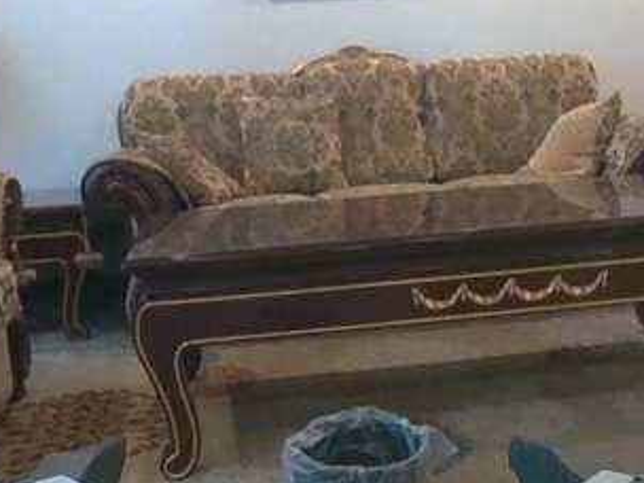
Question: depth of pixel x=102, y=43
I need it in m. Roughly is fine. Digits only.
Answer: 3.7

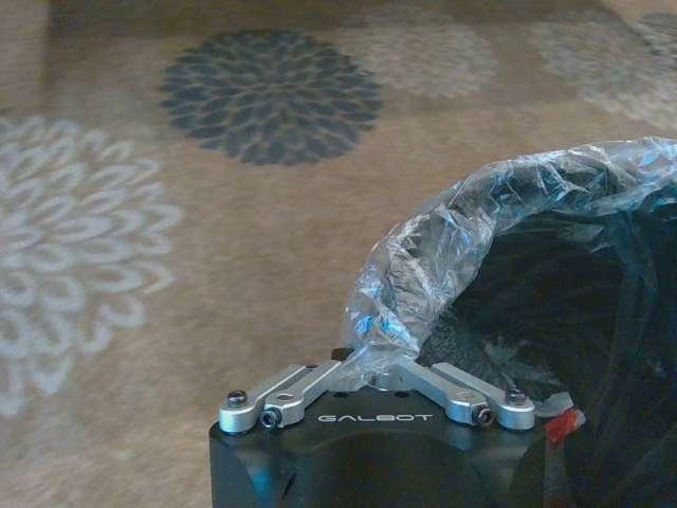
Question: depth of pixel x=219, y=321
I need it in m. Roughly is fine. Digits only.
Answer: 0.5

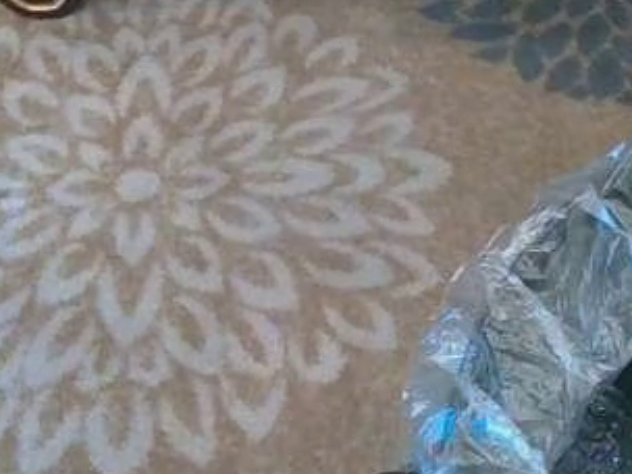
Question: depth of pixel x=499, y=163
I need it in m. Roughly is fine. Digits only.
Answer: 0.6

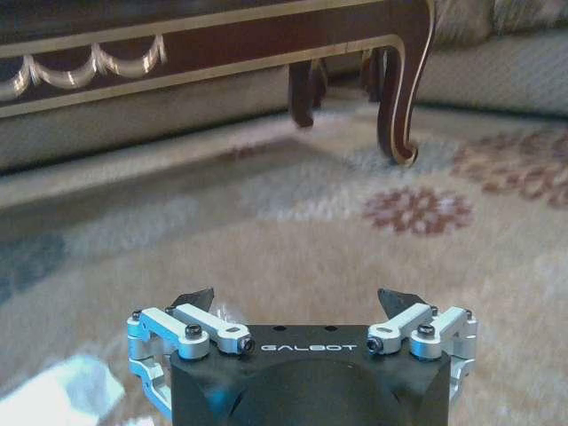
Question: depth of pixel x=540, y=280
I need it in m. Roughly is fine. Digits only.
Answer: 0.5

